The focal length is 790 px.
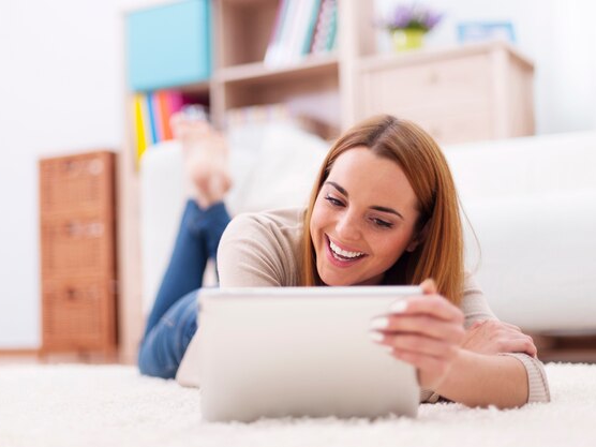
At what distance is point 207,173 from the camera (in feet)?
5.88

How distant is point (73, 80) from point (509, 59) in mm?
2229

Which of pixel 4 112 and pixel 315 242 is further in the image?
pixel 4 112

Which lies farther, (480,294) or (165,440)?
(480,294)

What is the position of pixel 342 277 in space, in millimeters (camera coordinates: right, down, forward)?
(63, 76, 1120)

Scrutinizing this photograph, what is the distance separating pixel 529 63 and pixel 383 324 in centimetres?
234

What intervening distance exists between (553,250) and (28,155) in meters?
3.06

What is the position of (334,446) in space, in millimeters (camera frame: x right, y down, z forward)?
(33, 201, 715)

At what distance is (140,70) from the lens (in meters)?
3.27

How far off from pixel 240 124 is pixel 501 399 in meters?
2.31

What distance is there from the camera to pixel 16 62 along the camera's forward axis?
13.4 ft

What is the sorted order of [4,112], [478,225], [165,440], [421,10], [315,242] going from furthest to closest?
[4,112]
[421,10]
[478,225]
[315,242]
[165,440]

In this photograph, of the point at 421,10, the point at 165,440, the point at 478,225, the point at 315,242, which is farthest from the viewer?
the point at 421,10

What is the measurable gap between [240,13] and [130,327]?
1401mm

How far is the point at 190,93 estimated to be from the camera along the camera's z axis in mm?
3393

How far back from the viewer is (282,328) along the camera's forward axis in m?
0.78

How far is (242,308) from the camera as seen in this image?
2.58 ft

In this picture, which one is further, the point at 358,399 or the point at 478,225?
the point at 478,225

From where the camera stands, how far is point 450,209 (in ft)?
3.72

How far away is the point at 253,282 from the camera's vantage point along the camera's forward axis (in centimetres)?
109

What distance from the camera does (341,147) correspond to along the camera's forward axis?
1153 millimetres

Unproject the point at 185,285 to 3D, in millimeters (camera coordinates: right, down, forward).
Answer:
(-255, 141, 1801)

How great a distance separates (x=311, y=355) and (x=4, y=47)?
381 centimetres
